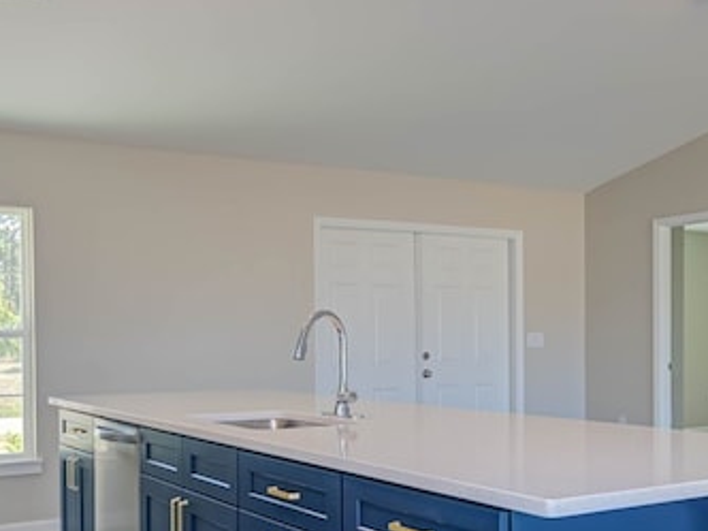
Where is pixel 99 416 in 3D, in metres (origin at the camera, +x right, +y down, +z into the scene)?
(-1.01, 0.61, 3.78)

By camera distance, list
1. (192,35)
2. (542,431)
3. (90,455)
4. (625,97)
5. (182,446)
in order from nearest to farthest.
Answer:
1. (542,431)
2. (182,446)
3. (90,455)
4. (192,35)
5. (625,97)

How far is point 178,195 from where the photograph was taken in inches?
239

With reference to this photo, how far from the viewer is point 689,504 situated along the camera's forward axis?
187 cm

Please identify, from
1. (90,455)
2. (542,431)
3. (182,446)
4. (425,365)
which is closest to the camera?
(542,431)

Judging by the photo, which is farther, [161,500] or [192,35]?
[192,35]

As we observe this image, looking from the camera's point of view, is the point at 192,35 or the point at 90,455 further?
the point at 192,35

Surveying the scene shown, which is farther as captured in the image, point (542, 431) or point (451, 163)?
point (451, 163)

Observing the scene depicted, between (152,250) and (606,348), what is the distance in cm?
378

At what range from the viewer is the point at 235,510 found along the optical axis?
2.65 metres

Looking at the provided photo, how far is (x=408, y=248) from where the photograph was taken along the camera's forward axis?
705 cm

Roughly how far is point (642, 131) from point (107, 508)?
456cm

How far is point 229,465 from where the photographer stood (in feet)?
8.86

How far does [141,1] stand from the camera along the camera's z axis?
4210 mm

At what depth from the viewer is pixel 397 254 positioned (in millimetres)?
6993

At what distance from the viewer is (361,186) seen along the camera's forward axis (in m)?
6.79

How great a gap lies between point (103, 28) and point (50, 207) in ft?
5.16

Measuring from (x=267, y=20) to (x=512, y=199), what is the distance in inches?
137

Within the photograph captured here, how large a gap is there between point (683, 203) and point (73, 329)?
14.4ft

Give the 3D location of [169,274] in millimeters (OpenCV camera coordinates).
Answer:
(-1153, 63, 6001)

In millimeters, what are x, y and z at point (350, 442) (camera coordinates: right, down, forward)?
(-7, 466, 2403)

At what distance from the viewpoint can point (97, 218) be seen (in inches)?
228

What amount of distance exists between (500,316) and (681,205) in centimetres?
169
